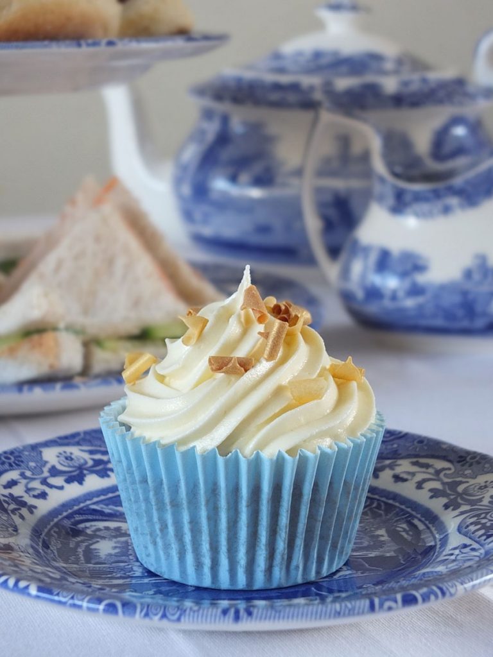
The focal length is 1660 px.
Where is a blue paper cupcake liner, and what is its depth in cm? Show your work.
Pixel: (240, 508)
Endpoints: (121, 502), (360, 514)
Size in the image = √((360 - 121)² + (514 - 502)²) = 239 px
True size ≈ 5.9 cm
Distance = focal length × true size / size in the image = 1660 × 5.9 / 239 = 41.0 cm
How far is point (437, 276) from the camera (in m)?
0.612
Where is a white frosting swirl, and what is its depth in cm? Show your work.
Pixel: (247, 394)
Endpoints: (127, 387), (373, 399)
Size in the image = √((373 - 127)² + (399 - 387)²) = 246 px
True size ≈ 6.1 cm
Distance = focal length × true size / size in the image = 1660 × 6.1 / 246 = 41.2 cm
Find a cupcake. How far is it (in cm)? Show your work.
Pixel: (242, 448)
Endpoints: (232, 588), (248, 267)
Size in the image = √((248 - 232)² + (588 - 267)²) = 321 px
True size ≈ 7.9 cm
Distance = focal length × true size / size in the image = 1660 × 7.9 / 321 = 40.9 cm
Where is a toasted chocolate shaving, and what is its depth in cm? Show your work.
Pixel: (230, 364)
Endpoints: (209, 364), (253, 364)
Size in the image = 253 - 209 = 44 px
True size ≈ 1.1 cm
Distance = focal length × true size / size in the image = 1660 × 1.1 / 44 = 41.5 cm
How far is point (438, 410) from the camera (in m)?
0.560
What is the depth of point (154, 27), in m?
0.595
